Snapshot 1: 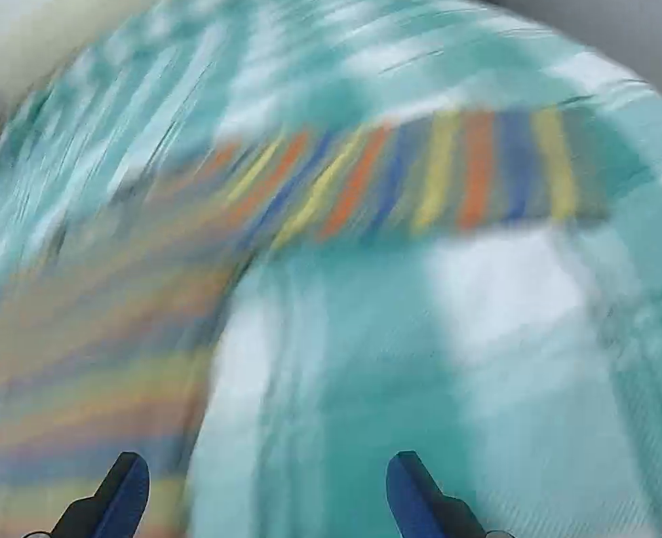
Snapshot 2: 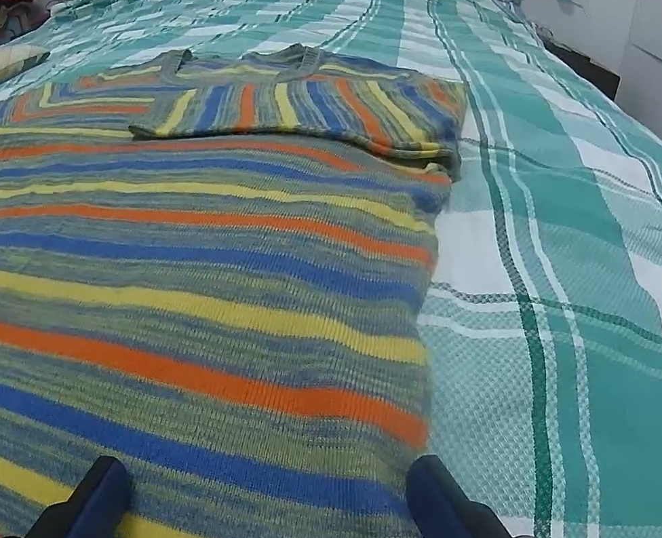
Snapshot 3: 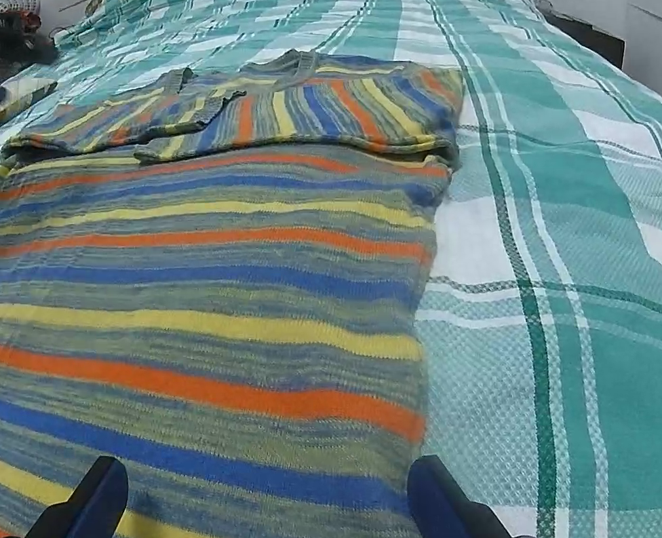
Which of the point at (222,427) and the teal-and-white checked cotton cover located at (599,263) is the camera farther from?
The teal-and-white checked cotton cover located at (599,263)
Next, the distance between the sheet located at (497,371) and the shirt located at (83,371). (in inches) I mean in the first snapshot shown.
Around 11.4 inches
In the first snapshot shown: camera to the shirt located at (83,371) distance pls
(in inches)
Around 10.9 inches
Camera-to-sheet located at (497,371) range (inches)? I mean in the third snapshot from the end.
Around 7.1 inches
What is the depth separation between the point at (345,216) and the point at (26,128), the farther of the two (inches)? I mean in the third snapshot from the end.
Around 39.5 inches
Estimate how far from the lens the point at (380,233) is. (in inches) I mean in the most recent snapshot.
Around 7.7 inches
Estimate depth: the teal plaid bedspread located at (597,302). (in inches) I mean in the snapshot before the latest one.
Around 7.1 inches
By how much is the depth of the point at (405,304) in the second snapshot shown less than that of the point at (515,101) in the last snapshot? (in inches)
7.1 inches
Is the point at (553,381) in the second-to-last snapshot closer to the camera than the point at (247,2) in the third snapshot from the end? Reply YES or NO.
YES
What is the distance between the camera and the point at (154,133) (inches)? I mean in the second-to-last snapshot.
Around 10.4 inches
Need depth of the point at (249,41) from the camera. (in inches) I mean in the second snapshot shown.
Around 20.3 inches
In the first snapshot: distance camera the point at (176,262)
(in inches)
Around 12.5 inches
